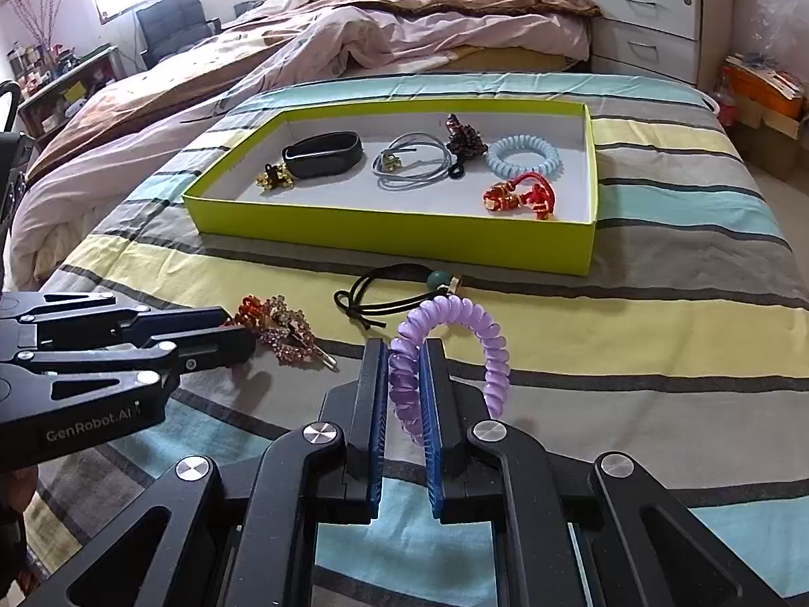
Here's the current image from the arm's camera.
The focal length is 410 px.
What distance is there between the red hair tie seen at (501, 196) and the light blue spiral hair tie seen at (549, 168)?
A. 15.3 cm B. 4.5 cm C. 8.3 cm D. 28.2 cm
B

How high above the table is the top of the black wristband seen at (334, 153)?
2.0 cm

